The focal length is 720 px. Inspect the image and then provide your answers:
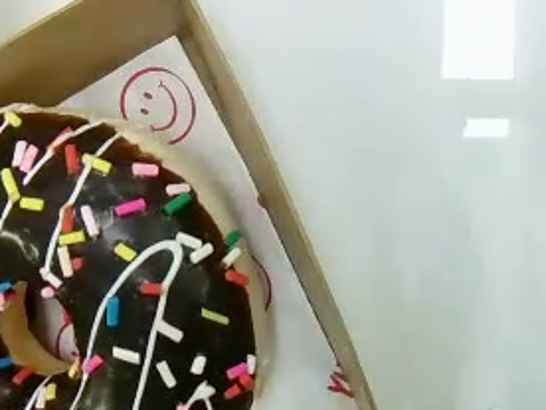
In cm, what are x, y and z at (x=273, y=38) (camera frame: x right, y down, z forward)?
(0.0, -3.6, 15.3)

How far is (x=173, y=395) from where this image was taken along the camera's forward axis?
0.136 m

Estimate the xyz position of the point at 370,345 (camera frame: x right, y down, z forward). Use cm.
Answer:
(2.2, 3.1, 15.7)

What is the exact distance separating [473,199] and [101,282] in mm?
77

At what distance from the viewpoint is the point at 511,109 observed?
14.2 cm

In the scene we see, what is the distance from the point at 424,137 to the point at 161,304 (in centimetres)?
6.4

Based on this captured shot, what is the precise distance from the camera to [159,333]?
132 millimetres

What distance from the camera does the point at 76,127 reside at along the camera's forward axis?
135 mm

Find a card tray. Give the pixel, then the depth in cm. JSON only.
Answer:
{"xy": [254, 175], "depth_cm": 15.7}

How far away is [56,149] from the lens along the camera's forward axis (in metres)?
0.133

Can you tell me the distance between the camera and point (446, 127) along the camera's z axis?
5.77 inches

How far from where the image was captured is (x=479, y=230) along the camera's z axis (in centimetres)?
14.7

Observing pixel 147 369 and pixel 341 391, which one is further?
pixel 341 391

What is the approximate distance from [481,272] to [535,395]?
30 millimetres

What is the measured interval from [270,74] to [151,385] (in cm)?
7.0

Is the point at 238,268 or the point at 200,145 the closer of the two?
the point at 238,268

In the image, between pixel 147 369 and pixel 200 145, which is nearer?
pixel 147 369

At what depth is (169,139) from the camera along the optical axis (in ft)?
0.529
